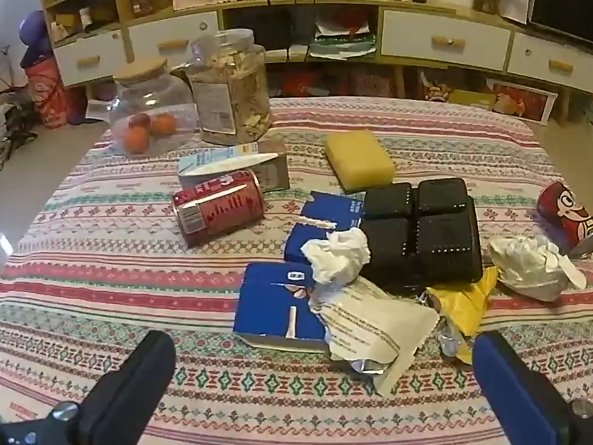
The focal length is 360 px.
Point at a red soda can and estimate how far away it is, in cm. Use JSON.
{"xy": [224, 203], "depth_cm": 31.9}
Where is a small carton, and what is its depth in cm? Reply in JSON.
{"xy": [266, 157], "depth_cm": 35.6}
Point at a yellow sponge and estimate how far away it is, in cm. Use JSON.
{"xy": [358, 159], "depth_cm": 39.4}
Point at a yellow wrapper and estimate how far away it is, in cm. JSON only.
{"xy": [460, 302], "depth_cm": 27.1}
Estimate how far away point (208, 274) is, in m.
0.309
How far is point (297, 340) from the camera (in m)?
0.245
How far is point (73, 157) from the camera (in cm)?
109.2
